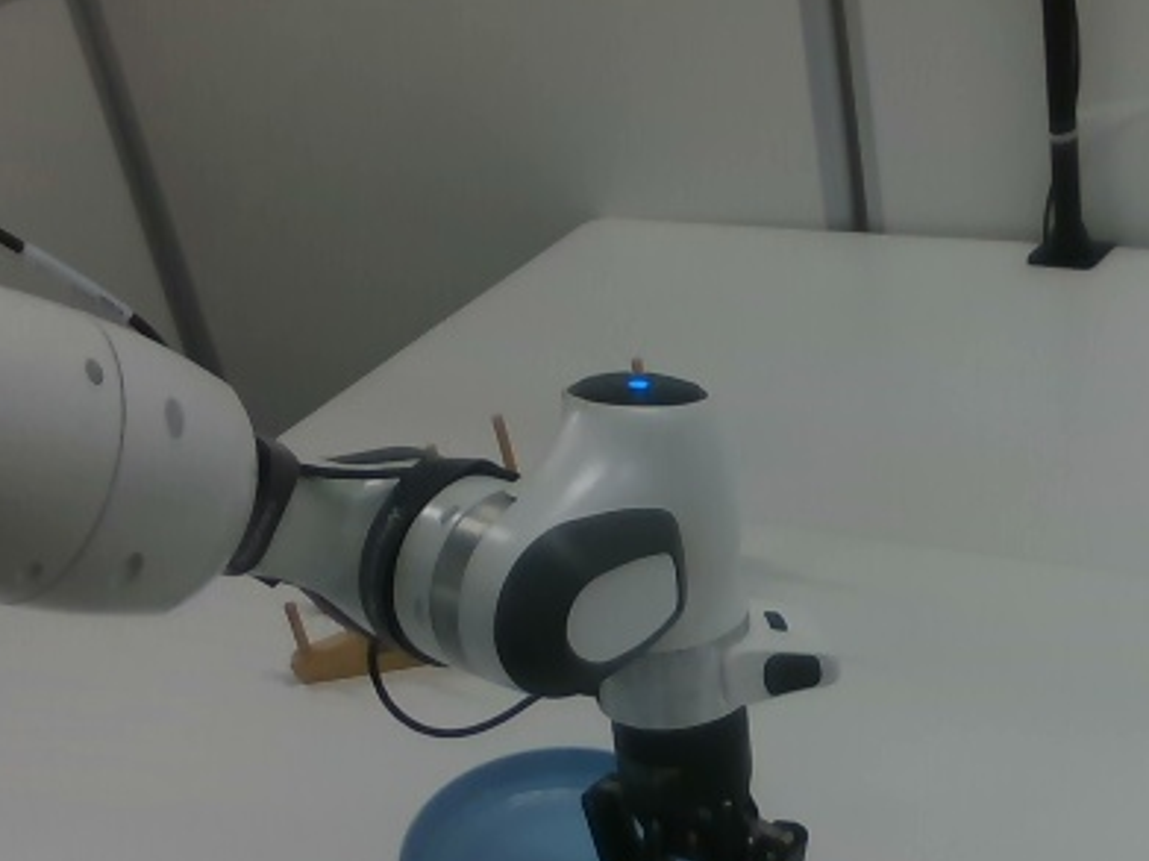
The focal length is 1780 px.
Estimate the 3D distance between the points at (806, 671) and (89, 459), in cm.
41.9
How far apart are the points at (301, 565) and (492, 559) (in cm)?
10.3
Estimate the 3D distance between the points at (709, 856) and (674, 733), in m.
0.08
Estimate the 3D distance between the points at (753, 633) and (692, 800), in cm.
9.7
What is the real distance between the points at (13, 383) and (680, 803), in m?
0.45
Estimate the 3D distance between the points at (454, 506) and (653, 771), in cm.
19.1
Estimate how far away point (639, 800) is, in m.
0.96
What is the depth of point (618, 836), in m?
1.03
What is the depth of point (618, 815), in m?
1.02
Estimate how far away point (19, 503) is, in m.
0.60
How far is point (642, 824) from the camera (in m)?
1.01
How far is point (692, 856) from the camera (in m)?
0.99
